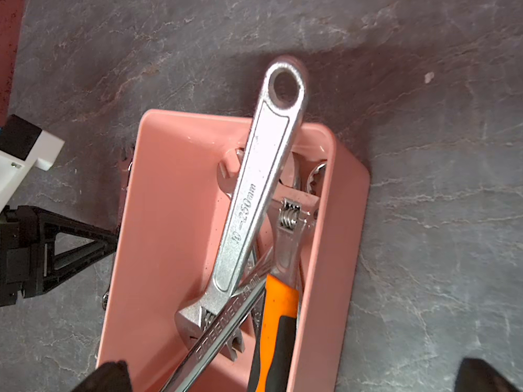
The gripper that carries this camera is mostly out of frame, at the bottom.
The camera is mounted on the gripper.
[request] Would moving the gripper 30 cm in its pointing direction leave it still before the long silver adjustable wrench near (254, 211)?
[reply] No
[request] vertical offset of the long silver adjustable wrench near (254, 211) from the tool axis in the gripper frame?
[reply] 2.3 cm down
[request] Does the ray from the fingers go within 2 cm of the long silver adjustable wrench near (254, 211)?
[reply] No
